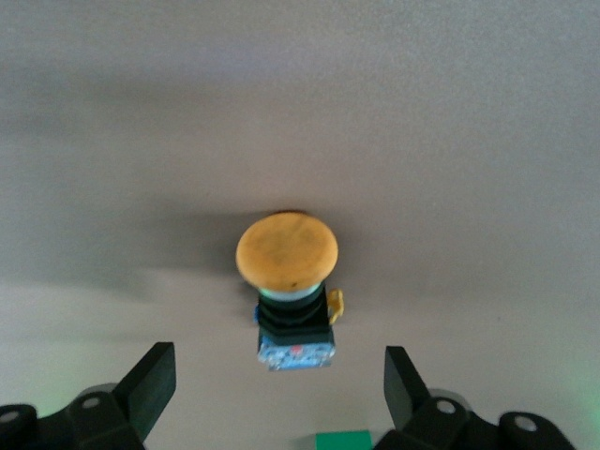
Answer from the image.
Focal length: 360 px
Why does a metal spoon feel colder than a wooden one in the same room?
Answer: Metal conducts heat away from your hand faster than wood does, so it feels colder even at the same temperature.
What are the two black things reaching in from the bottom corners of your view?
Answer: They look like the fingers of my gripper.
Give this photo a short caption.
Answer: Gripper above a small stacked object
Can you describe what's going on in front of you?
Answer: I'm looking at a plain, pale grey surface with a small upright object near the middle, which has a round orange-yellow top, a black middle and a blue patterned part below. The dark fingers of my gripper are open on either side at the bottom, and part of a green block shows at the lower edge.
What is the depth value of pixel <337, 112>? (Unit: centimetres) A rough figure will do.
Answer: 12
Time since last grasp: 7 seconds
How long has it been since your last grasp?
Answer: It has been 7 seconds since my last grasp.
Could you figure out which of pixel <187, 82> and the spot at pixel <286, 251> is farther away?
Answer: spot at pixel <286, 251>
